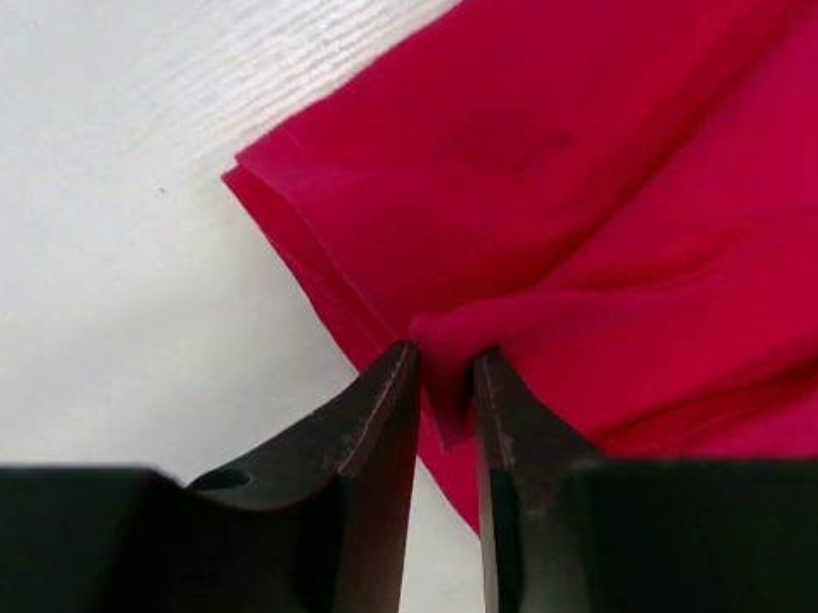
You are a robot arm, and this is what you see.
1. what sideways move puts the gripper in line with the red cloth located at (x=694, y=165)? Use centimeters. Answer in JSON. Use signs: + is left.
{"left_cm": -6.3}
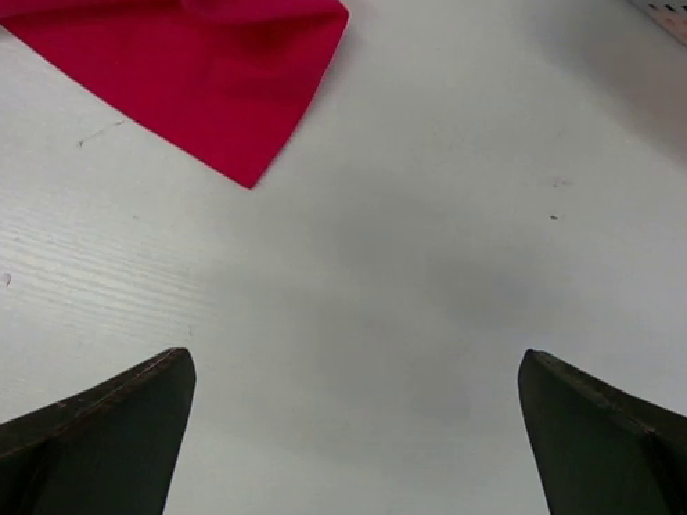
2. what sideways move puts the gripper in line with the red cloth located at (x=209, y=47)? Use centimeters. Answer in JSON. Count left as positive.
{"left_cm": 5.9}
